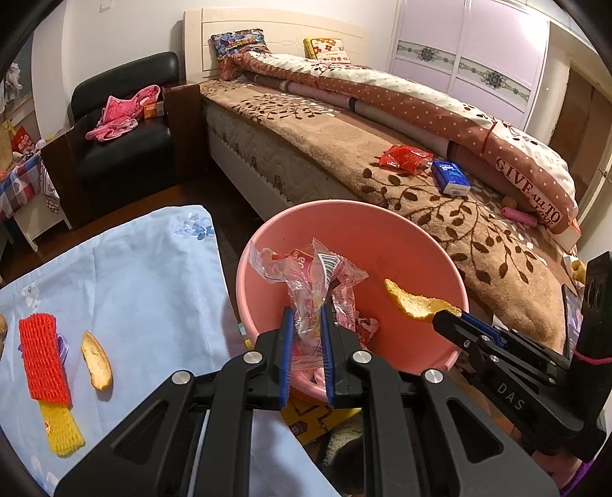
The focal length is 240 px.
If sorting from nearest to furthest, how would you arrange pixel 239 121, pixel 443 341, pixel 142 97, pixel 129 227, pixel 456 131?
pixel 443 341, pixel 129 227, pixel 456 131, pixel 239 121, pixel 142 97

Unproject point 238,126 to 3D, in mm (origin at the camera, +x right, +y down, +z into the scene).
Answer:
(-243, -445, 726)

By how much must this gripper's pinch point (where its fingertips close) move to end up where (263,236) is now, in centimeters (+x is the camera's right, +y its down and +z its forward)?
(-4.2, -5.0, 9.4)

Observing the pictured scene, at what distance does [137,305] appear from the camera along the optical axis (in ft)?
0.623

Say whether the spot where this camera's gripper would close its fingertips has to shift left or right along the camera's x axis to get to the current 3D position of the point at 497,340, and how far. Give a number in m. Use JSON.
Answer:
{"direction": "right", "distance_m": 0.136}

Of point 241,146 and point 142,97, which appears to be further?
point 142,97

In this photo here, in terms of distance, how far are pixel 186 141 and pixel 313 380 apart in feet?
4.065

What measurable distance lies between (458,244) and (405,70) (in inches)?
113.82

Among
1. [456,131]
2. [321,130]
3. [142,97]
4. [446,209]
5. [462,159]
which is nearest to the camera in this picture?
[446,209]

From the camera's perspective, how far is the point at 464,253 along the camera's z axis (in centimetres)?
28.4

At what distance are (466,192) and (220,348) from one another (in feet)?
1.417

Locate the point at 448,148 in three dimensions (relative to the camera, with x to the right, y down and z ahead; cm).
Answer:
(32.2, -23.6, 42.9)

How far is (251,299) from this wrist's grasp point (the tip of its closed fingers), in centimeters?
7.1

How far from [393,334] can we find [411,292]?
0.250 feet

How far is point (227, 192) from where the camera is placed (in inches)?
44.00

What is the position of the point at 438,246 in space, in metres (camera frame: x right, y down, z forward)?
(0.149, -0.006, 0.238)

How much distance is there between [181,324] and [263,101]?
2.602 ft

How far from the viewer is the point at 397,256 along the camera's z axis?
29.1 cm

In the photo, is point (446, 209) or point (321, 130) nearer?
point (446, 209)

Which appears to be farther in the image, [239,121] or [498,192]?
[239,121]

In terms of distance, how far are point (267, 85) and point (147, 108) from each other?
2.423 ft

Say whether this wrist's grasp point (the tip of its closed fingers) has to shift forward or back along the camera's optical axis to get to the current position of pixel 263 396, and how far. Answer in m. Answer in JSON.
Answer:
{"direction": "back", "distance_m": 0.069}

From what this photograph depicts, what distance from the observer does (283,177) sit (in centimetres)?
60.6

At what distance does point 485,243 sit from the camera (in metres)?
0.280

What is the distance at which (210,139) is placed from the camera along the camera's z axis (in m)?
1.075

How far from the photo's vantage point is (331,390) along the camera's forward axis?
2.57 inches

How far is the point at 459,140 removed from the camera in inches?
14.83
